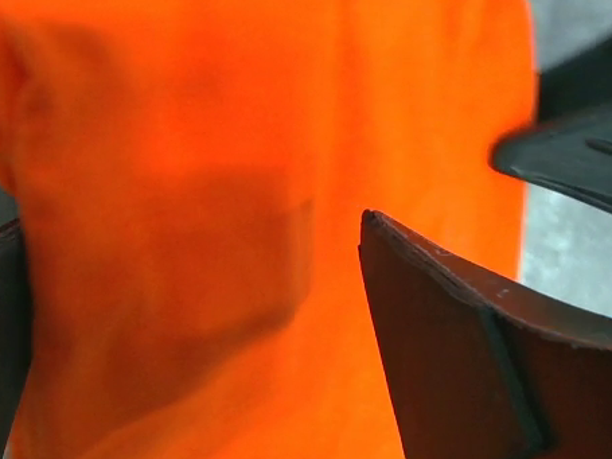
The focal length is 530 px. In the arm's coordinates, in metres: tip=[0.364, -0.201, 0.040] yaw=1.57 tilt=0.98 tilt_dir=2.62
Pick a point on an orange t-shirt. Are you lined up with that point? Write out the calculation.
Orange t-shirt: at (244, 85)
Spot straight below the gripper: (207, 219)
Gap right in the image ≈ 0.012 m
Gap up in the image ≈ 0.038 m
Image right, in the arm's axes = (cos(yaw), sin(yaw)) = (cos(1.57), sin(1.57)) = (0.001, 1.000)
Image up, in the arm's axes = (-sin(yaw), cos(yaw)) = (-1.000, 0.001)
Move = gap right · image right + gap up · image up = 0.012 · (0.001, 1.000) + 0.038 · (-1.000, 0.001) = (-0.038, 0.012) m
Target = tip + move = (0.364, -0.201) + (-0.038, 0.012) = (0.326, -0.189) m
Length of the move = √((-0.038)² + 0.012²) = 0.040 m
Lined up (within 0.02 m)? 0.040 ≥ 0.02, so no
